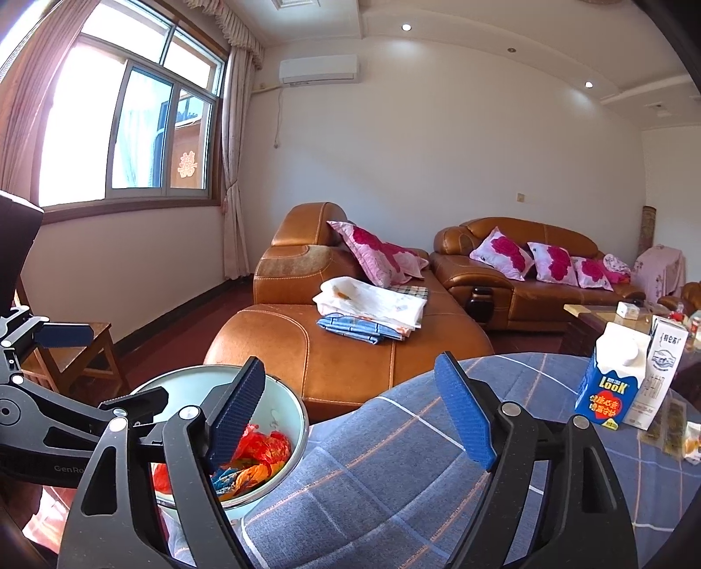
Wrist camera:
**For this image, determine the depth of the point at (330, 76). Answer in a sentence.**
The scene depth at the point at (330, 76) is 2.03m.

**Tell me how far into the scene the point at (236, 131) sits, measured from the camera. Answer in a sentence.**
The camera sees the point at (236, 131) at a depth of 2.09m.

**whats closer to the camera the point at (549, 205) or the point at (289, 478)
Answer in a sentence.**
Weighing the point at (549, 205) against the point at (289, 478) for camera distance, the nearer is the point at (289, 478).

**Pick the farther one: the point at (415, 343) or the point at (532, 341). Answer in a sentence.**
Seen from the camera, of the point at (415, 343) and the point at (532, 341) the further one is the point at (532, 341).

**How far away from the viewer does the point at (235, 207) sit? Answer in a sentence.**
From the look of it, the point at (235, 207) is 2.31m from the camera.

